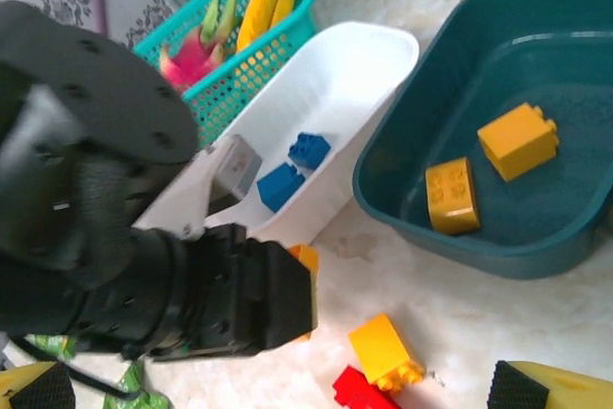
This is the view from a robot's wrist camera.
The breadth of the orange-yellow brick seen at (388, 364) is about 3.2 centimeters.
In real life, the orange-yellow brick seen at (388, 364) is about 4.6 centimeters long.
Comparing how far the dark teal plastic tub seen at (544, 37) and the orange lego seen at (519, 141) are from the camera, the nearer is the orange lego.
